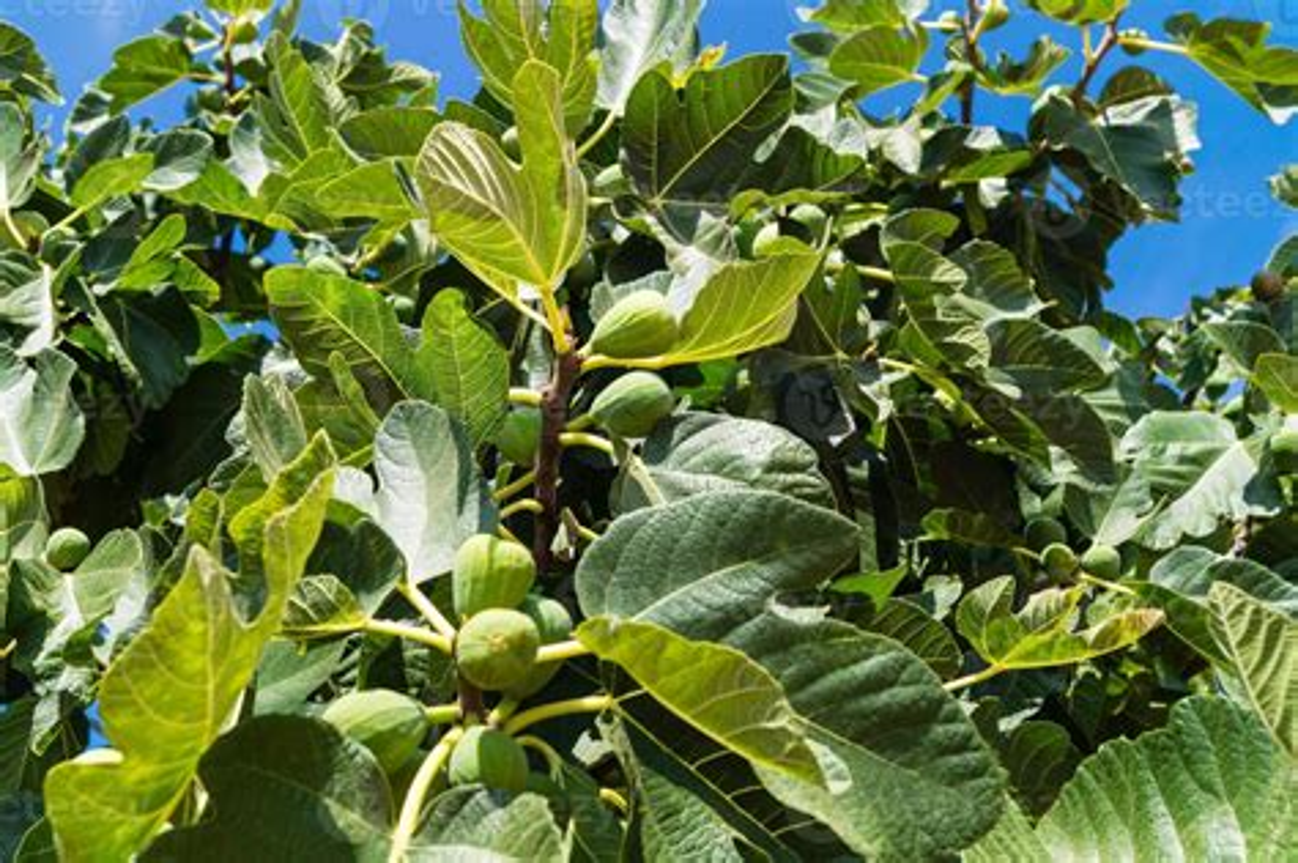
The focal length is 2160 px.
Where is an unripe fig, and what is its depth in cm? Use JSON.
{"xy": [549, 634], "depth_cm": 92.9}
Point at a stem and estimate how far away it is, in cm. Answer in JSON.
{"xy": [551, 453], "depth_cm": 106.3}
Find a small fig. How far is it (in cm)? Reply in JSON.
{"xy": [382, 724], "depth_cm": 87.6}
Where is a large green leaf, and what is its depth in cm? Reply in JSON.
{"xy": [713, 557], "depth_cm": 90.3}
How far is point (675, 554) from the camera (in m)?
0.906
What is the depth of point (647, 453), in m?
1.096
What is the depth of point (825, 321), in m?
1.354
